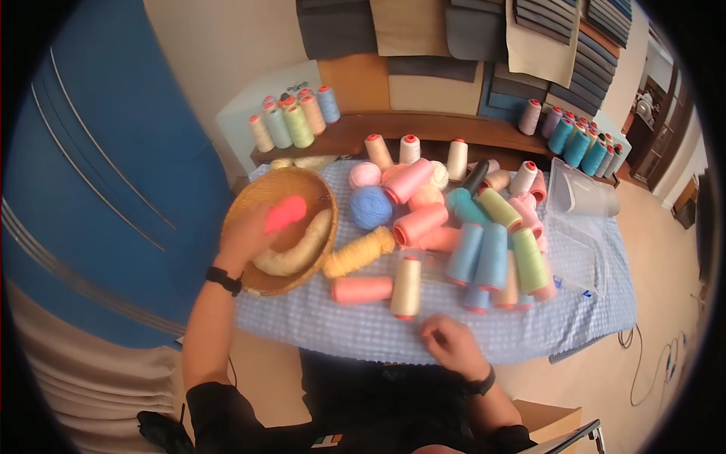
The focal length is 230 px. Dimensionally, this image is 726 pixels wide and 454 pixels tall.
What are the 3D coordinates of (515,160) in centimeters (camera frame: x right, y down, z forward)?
(43.4, -18.7, 51.8)

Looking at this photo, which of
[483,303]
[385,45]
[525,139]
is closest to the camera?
[483,303]

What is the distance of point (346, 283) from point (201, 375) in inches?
12.17

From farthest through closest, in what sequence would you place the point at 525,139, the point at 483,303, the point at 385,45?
the point at 525,139
the point at 385,45
the point at 483,303

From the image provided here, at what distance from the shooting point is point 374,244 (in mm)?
447

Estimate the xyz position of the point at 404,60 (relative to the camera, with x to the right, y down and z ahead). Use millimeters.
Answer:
(120, -431, 477)

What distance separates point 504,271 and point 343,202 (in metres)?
0.397

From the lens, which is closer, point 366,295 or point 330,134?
point 366,295

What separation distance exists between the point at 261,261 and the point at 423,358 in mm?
386

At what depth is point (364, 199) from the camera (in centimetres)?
45.7

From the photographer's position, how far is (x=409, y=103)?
60.2cm

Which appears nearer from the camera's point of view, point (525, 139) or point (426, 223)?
point (426, 223)

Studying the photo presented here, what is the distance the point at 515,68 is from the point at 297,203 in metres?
0.610

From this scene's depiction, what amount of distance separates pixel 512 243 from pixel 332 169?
484mm

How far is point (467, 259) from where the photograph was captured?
0.377 metres

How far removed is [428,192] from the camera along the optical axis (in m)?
0.467

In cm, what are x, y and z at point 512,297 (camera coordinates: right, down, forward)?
(28.2, 12.6, 34.4)

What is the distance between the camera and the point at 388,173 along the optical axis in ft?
1.708

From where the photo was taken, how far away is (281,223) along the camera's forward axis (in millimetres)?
468

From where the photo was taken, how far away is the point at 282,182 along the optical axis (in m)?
0.573

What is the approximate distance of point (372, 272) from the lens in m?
0.476

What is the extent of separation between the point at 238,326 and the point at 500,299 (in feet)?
1.801
